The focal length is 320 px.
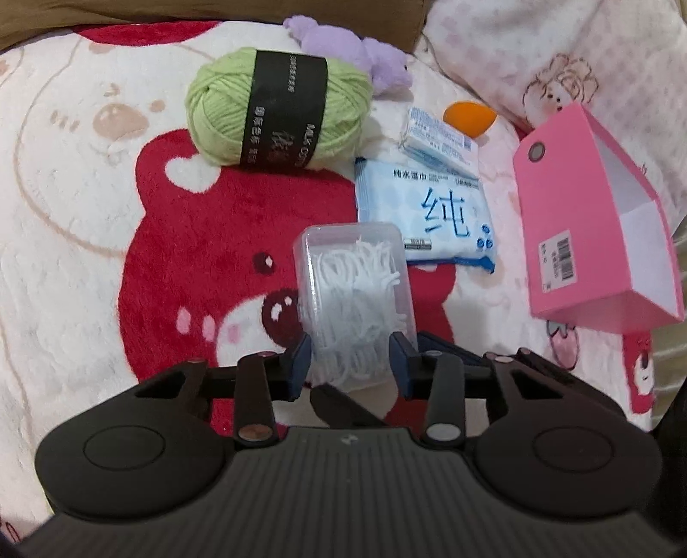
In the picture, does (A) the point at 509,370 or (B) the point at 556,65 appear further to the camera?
(B) the point at 556,65

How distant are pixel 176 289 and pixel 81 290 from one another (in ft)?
0.20

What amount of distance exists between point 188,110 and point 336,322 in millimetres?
153

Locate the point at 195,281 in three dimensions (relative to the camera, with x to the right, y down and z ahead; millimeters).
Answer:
(-87, 9, 169)

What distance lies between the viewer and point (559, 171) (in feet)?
0.86

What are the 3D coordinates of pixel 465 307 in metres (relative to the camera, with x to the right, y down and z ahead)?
(0.094, 0.033, 0.242)

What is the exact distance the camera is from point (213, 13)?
21.5cm

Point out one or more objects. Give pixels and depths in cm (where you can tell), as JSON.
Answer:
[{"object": "small tissue pack", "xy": [438, 142], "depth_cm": 25.6}, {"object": "open pink box", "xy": [597, 223], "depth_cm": 21.2}, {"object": "purple plush", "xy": [348, 56]}, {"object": "red-and-white bear blanket", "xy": [65, 215]}, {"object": "green yarn ball", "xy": [279, 107], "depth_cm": 15.9}, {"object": "blue wet-wipe pack", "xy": [430, 210], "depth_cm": 23.1}]

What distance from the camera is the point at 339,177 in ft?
0.75

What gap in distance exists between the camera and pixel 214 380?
89 millimetres

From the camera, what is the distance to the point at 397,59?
0.25 m

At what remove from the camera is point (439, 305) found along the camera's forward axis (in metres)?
0.23

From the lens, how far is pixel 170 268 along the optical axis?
16.6 centimetres

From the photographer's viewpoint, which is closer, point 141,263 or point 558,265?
point 141,263

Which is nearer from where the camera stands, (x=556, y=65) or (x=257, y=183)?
(x=257, y=183)

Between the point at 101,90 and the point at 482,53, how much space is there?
0.38 metres

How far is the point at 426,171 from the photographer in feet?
0.80

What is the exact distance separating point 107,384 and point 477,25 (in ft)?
1.48
